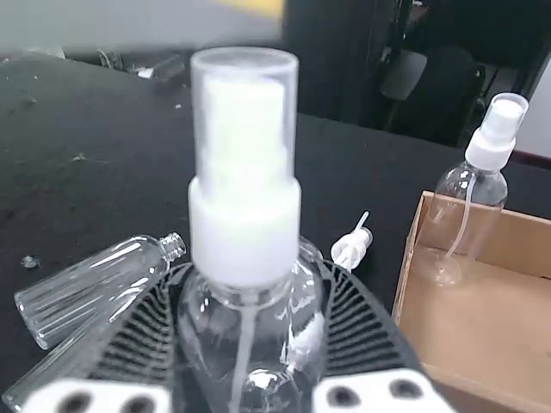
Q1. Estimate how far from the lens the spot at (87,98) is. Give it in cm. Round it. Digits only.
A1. 47

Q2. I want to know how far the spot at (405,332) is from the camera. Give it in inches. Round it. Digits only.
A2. 10

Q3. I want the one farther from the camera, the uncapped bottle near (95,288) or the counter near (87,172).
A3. counter

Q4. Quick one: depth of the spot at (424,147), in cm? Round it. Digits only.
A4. 39

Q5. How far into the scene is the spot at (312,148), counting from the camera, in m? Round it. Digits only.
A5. 0.40

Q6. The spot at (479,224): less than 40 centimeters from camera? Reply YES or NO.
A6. YES

